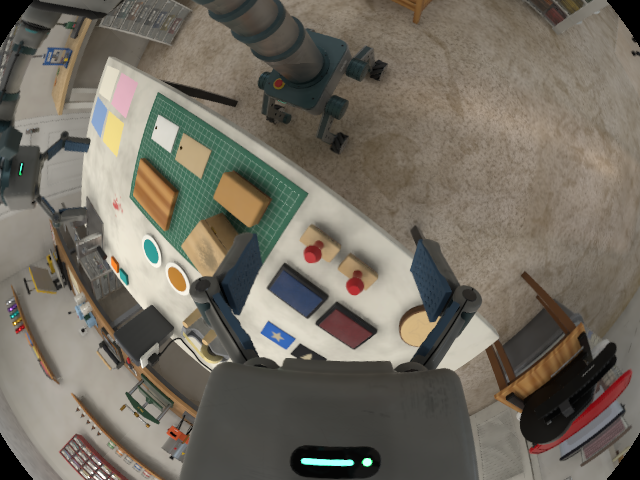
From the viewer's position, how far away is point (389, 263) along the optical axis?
345mm

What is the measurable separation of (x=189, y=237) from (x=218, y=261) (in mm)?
73

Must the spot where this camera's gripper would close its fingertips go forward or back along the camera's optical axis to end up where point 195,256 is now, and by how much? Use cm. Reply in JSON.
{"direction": "forward", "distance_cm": 22.7}

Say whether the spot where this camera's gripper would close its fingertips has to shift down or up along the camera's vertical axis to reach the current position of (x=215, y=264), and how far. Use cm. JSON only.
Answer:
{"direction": "down", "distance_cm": 3.4}

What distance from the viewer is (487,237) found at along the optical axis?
1038 millimetres

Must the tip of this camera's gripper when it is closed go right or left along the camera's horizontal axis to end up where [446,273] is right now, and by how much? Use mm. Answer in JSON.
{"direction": "right", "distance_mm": 52}

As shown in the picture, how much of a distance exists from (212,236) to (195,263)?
0.256ft

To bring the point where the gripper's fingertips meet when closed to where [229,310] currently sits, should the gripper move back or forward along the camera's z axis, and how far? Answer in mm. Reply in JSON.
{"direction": "back", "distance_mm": 53}

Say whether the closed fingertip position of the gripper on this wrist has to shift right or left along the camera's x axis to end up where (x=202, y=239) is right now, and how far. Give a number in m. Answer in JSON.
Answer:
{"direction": "left", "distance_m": 0.208}

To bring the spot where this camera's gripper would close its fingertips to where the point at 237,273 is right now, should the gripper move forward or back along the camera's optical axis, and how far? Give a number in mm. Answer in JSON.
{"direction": "back", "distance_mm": 31}

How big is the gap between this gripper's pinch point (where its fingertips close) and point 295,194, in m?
0.23

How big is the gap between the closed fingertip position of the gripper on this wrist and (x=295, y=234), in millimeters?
240

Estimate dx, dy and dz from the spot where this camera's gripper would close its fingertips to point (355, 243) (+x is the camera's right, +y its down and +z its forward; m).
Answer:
(0.045, -0.002, 0.213)

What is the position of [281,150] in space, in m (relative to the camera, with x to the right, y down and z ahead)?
(-0.216, -0.502, 1.184)

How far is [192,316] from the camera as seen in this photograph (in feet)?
1.44

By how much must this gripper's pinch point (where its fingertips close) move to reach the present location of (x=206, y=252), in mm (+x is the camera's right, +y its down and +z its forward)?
(-205, 14, 216)

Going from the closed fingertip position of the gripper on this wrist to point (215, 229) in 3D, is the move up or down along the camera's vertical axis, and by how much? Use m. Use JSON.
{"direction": "up", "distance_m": 0.025}

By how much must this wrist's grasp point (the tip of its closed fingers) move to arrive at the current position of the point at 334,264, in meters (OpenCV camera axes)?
(0.013, 0.033, 0.234)

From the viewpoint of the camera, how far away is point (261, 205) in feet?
1.09

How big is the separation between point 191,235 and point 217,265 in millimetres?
72
